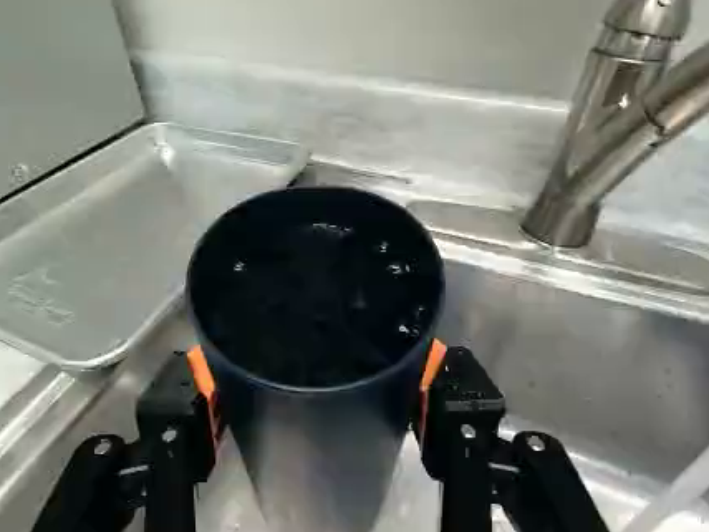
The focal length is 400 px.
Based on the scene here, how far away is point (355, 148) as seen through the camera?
1.508 ft

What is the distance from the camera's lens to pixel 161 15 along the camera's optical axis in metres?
0.457

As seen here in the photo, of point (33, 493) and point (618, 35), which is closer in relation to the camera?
point (33, 493)

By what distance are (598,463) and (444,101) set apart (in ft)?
1.284

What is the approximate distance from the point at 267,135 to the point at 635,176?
15.25 inches

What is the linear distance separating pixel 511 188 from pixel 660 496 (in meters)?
0.326

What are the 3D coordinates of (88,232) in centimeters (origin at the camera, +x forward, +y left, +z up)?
(35.8, 25.7, 3.2)

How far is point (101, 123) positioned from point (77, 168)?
0.063 metres

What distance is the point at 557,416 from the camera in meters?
0.419

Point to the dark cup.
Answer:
(327, 451)

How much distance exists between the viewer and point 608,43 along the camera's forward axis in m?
0.267

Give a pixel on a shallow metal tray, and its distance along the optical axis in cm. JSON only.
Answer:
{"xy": [126, 237], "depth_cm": 35.6}

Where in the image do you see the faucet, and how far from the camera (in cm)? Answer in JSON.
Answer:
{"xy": [698, 88], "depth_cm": 24.1}

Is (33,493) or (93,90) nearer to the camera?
(33,493)

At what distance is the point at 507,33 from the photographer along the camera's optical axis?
377 mm

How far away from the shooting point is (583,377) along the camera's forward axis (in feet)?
1.264

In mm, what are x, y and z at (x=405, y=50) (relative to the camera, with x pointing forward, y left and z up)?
(409, -50, 220)

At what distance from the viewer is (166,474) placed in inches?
4.18

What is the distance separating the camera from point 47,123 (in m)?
0.365

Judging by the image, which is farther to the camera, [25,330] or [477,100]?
[477,100]
